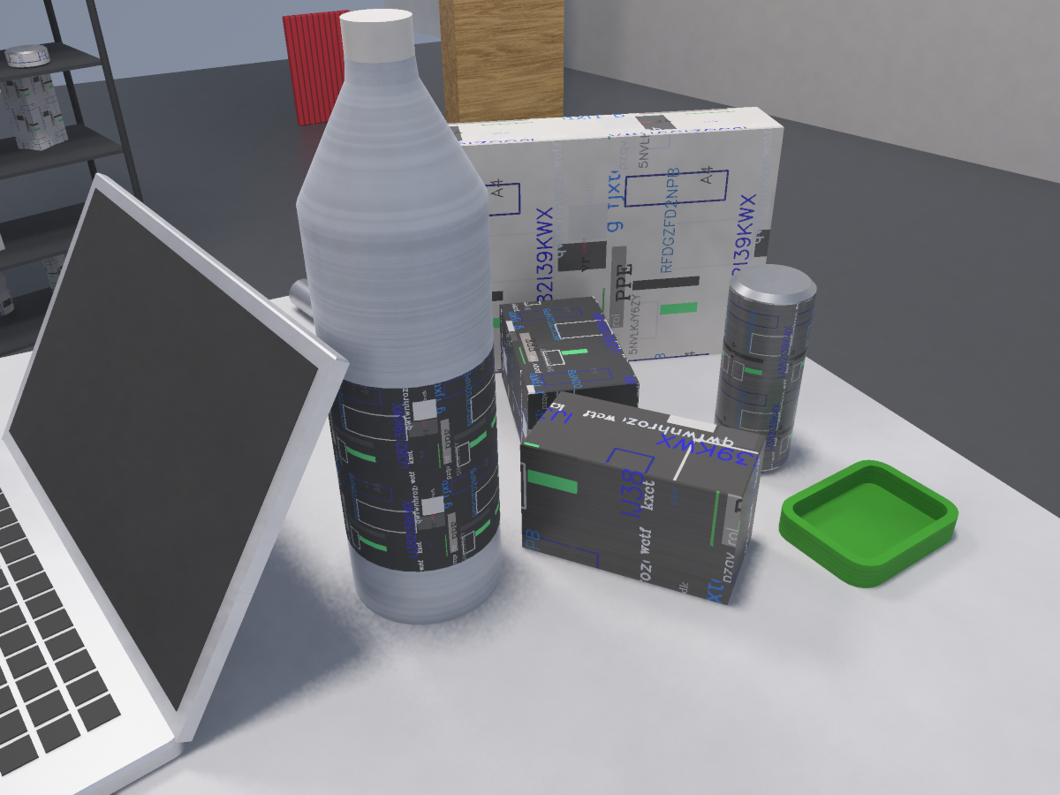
Query: Tell me the distance between the camera and the point at (637, 321). Answer in cm. Use a full sentence.
Result: From the lens, the point at (637, 321) is about 74.0 centimetres away.
Query: Of the two, the point at (283, 555) and the bottle located at (405, 332), which is closest to the camera? Use a full sentence.
Result: Between the point at (283, 555) and the bottle located at (405, 332), the one closer to the camera is the bottle located at (405, 332).
Query: Depth reading at the can located at (765, 354), in cm? Use a full sentence.
Result: Looking through the camera, the can located at (765, 354) is about 57.8 centimetres away.
Query: Tell me the distance between the camera and the box located at (640, 494). Answer in cm. Use a full sentence.
Result: The camera is separated from the box located at (640, 494) by 51.0 centimetres.
Query: Let me know the depth of the point at (721, 288). Answer in cm. Use a full sentence.
Result: In camera coordinates, the point at (721, 288) has a depth of 73.5 centimetres.
